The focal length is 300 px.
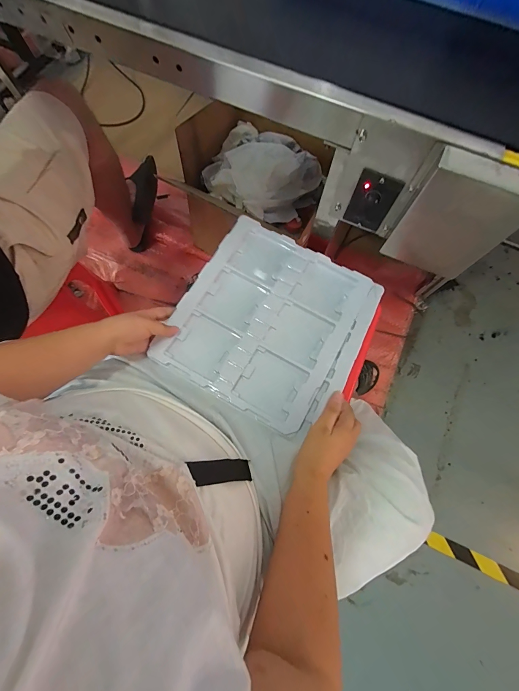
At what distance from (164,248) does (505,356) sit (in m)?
1.275

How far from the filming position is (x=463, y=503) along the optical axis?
92.4 centimetres

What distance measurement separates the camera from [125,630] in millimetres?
141

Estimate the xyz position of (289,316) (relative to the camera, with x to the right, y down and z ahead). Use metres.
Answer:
(0.053, -0.052, 0.538)

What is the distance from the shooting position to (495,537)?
2.991ft

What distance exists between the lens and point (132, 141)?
4.241ft

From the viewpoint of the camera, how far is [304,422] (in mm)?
488

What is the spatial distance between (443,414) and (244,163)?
98.3cm

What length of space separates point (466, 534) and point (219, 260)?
1.055m

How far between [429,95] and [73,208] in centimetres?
64.5

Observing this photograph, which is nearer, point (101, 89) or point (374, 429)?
point (374, 429)

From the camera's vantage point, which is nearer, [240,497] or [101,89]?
[240,497]

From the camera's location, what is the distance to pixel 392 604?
0.866 meters

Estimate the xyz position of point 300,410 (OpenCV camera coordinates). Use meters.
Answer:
(0.065, 0.104, 0.486)

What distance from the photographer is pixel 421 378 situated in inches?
40.71

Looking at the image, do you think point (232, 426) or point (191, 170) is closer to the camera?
point (232, 426)

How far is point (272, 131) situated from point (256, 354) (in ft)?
2.268

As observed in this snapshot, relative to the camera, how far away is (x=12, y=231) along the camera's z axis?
466 mm

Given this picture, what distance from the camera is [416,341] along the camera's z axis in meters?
1.063

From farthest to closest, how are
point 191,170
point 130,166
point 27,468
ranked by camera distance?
1. point 130,166
2. point 191,170
3. point 27,468

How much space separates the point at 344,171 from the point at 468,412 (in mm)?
937

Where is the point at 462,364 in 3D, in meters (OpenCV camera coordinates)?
(0.704, 0.065, 1.059)

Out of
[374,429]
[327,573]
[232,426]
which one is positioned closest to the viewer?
[327,573]
